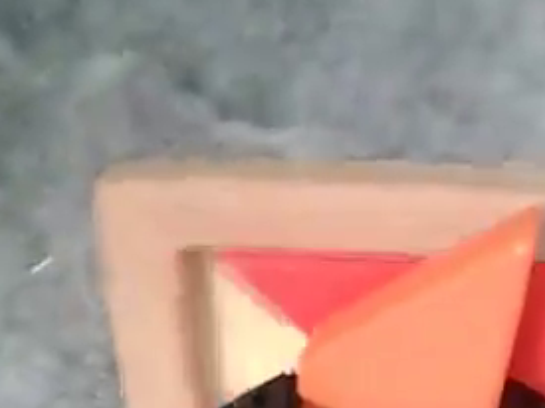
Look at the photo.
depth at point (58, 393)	14.3 centimetres
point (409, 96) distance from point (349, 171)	1.2 centimetres
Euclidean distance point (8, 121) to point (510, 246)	6.7 centimetres
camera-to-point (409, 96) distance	11.2 centimetres
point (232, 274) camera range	12.4 centimetres
